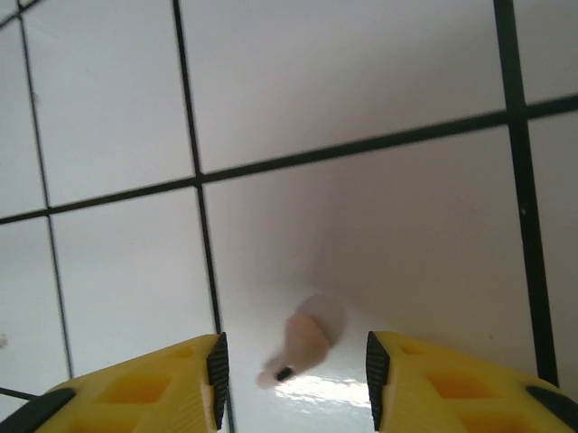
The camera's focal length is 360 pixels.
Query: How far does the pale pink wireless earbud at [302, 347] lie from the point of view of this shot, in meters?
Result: 0.115 m from the camera.
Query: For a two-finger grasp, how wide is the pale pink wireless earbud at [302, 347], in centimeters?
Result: Somewhere near 1.5 cm.
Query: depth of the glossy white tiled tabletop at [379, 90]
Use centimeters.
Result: The glossy white tiled tabletop at [379, 90] sits about 9.8 cm away.
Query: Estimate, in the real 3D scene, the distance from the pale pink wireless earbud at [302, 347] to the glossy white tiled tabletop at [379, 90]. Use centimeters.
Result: About 8.2 cm apart.
